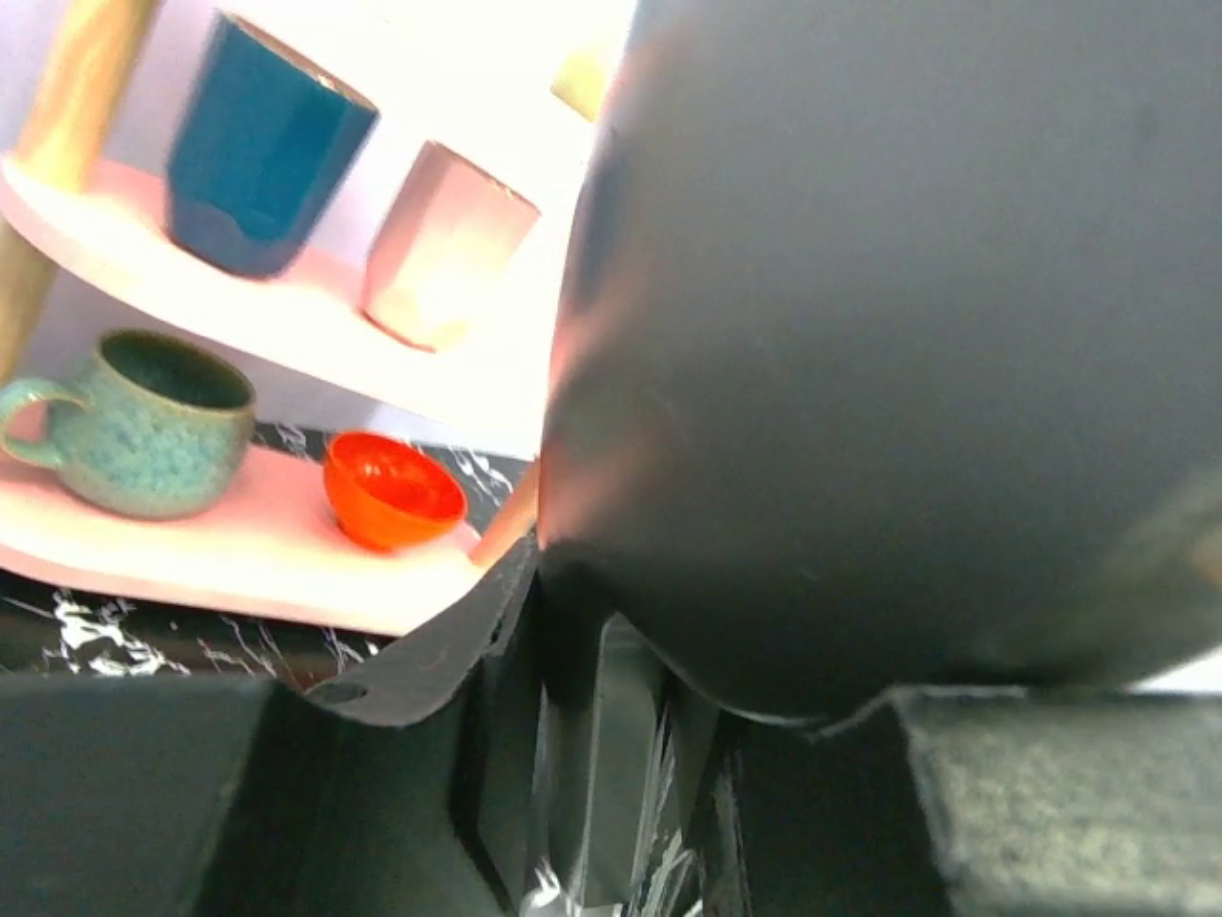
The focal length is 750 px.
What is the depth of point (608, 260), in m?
0.075
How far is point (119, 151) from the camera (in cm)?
47.6
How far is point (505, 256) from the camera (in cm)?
46.6
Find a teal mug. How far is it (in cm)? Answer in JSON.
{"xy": [149, 428], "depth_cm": 40.7}
